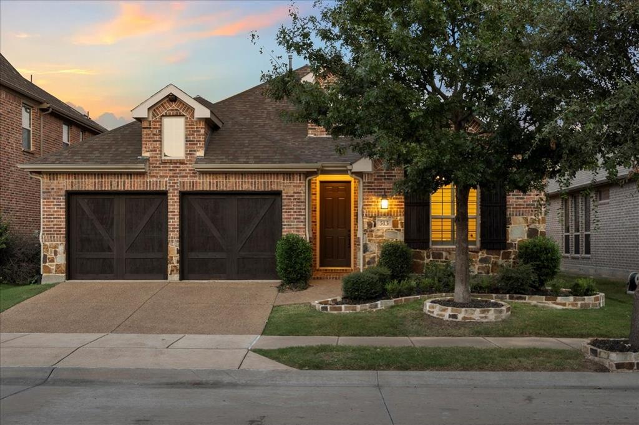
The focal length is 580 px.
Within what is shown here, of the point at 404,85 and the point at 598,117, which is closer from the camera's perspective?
the point at 598,117

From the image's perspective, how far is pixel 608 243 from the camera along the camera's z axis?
19188 millimetres

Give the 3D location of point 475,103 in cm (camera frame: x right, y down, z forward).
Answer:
(279, -194, 1031)

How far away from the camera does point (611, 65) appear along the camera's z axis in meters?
8.14

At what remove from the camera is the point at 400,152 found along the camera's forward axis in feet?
30.5

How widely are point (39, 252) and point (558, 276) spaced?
600 inches

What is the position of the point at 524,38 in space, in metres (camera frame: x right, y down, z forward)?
(3.17, -2.69, 8.94)

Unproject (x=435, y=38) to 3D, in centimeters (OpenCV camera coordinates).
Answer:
(204, -307, 1018)

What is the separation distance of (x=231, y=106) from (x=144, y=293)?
8.09 m

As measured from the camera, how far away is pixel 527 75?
28.3ft

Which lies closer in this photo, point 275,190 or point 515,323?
point 515,323

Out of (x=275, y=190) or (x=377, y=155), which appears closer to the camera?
(x=377, y=155)

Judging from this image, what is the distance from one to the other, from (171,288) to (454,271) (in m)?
6.71

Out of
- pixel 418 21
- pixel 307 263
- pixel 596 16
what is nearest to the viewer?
pixel 596 16

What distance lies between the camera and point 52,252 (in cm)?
1492

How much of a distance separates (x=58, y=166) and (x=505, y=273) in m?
11.2

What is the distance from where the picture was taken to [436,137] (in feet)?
31.6

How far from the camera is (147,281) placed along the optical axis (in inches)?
577

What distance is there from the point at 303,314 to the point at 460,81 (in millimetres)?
5321

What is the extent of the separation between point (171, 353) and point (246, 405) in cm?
272

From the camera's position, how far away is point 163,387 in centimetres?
727

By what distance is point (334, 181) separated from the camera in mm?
16375

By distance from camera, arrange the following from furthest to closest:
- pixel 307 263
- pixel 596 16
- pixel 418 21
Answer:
pixel 307 263 > pixel 418 21 > pixel 596 16
